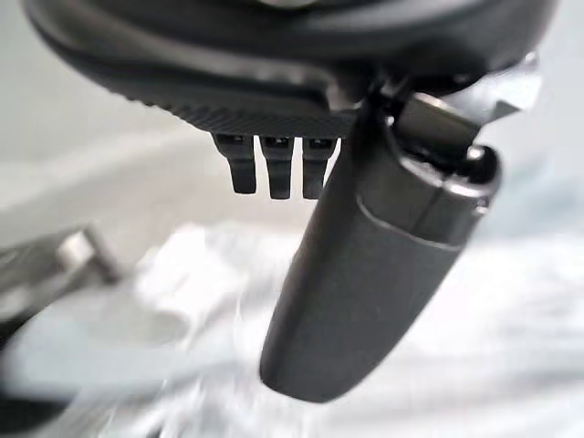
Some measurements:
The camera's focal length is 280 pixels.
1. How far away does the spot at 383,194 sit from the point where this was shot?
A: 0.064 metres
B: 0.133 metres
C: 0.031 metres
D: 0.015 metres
A
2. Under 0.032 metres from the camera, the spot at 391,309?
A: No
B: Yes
A
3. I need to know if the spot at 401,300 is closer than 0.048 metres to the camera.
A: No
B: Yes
A
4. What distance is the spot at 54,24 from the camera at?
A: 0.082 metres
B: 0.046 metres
B
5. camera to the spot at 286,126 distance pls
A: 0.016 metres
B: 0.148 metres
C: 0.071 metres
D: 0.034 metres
C
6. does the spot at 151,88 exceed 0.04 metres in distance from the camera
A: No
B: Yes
B
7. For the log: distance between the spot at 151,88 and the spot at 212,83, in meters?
0.011 metres.
